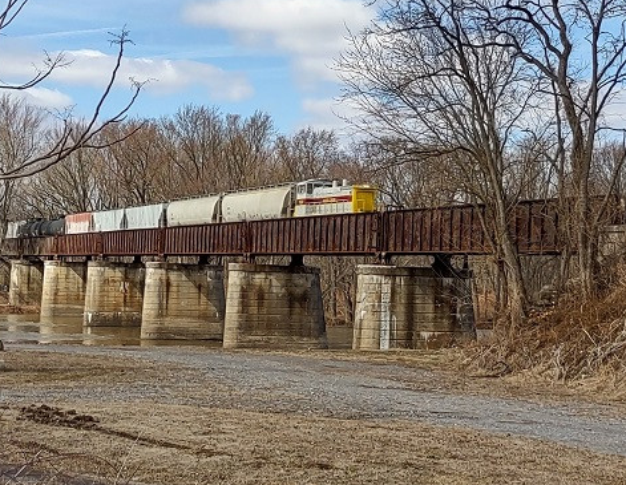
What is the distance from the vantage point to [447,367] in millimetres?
32567

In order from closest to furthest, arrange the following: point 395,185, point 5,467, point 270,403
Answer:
point 5,467
point 270,403
point 395,185

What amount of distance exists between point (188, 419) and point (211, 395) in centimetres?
438

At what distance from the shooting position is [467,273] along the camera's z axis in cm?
4651

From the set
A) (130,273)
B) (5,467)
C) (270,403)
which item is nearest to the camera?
(5,467)

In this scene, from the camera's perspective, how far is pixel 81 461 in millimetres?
12624

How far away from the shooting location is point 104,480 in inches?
450

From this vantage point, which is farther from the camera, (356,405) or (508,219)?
(508,219)

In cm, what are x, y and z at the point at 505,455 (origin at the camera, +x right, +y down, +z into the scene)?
(253, 280, 1494)

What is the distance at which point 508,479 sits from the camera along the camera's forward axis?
13017 millimetres

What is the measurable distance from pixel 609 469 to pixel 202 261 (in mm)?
52462

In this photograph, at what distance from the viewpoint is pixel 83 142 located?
8237 mm

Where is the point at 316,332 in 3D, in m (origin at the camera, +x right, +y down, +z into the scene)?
(0.18, 4.31, 53.48)

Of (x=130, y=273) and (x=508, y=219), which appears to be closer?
(x=508, y=219)

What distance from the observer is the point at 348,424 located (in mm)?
17519

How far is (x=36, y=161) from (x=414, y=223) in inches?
1391

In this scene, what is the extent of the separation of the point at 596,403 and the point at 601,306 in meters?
4.87

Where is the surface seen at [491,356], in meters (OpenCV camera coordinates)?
(4.74, 3.04, 30.12)

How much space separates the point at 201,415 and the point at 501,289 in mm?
19756

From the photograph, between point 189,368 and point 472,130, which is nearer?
point 189,368

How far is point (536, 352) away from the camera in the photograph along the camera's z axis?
28650mm

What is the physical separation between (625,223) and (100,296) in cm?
5069

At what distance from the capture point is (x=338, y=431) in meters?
16.5
